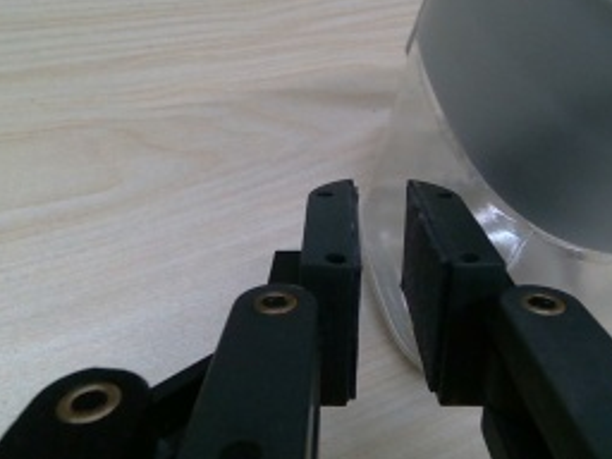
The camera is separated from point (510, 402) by 0.073 m.
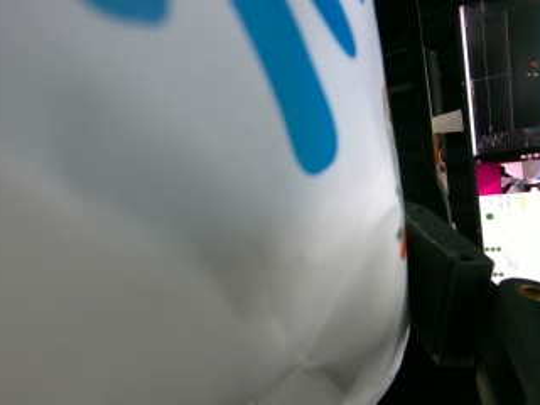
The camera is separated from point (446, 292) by 0.081 m.
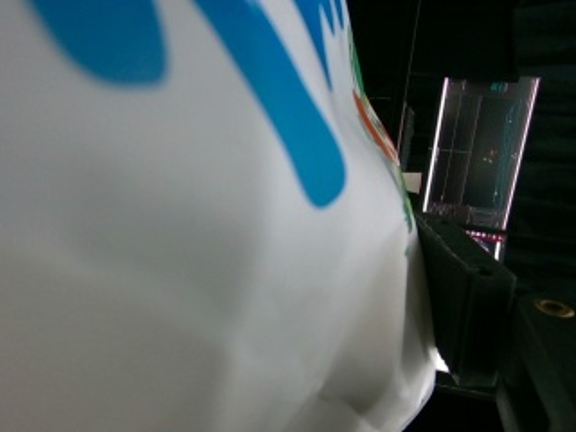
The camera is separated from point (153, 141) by 0.049 m.
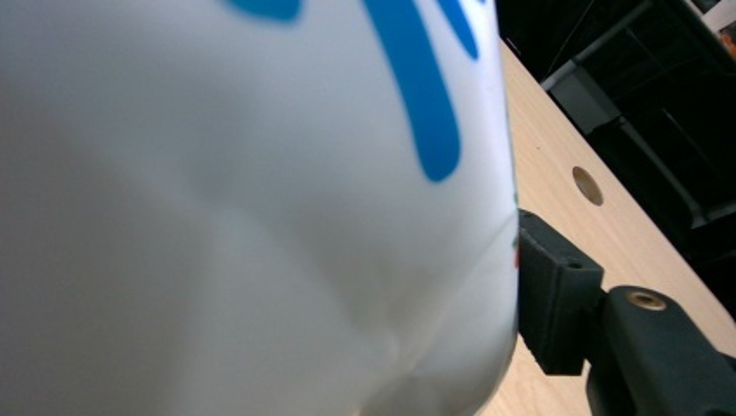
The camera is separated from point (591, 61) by 1.446 m.
